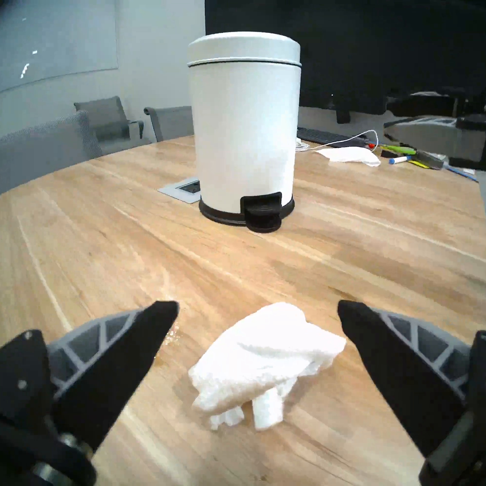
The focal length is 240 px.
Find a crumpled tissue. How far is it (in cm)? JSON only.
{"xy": [264, 363], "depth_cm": 15.4}
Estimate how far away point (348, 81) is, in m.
0.904
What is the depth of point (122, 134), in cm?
219.6
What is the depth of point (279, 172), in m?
0.370
